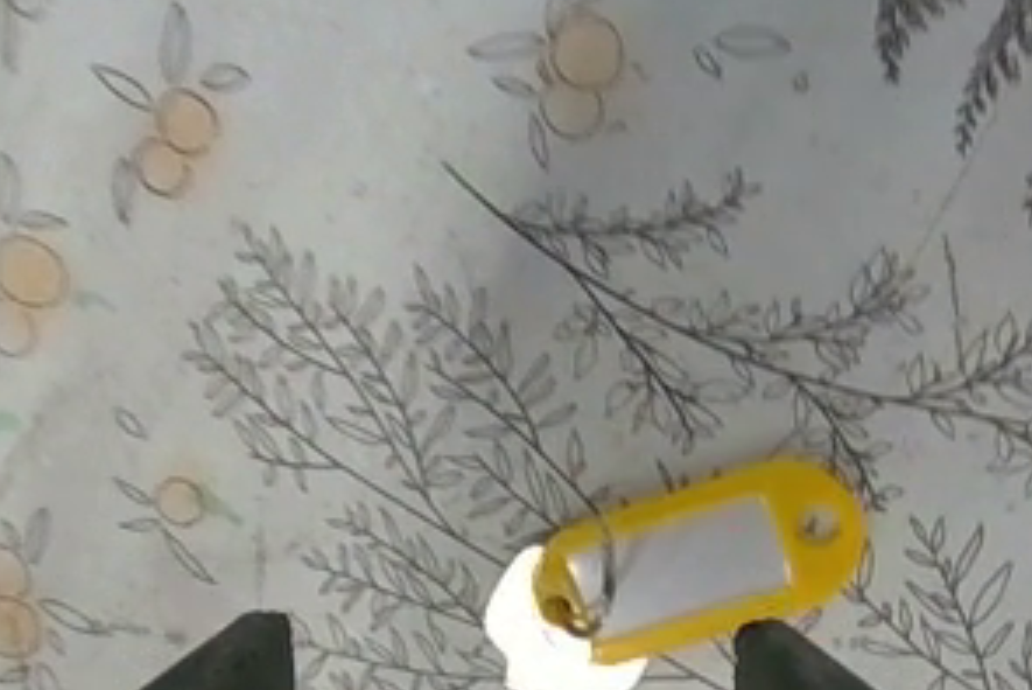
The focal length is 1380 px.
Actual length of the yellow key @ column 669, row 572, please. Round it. About 5 cm.
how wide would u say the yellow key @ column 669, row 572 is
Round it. About 2 cm.
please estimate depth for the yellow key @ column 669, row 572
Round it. About 20 cm.
